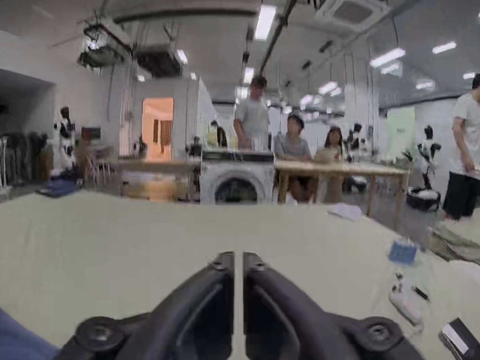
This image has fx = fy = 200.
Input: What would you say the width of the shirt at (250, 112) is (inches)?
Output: 13.6 in.
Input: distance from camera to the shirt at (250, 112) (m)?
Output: 2.080 m.
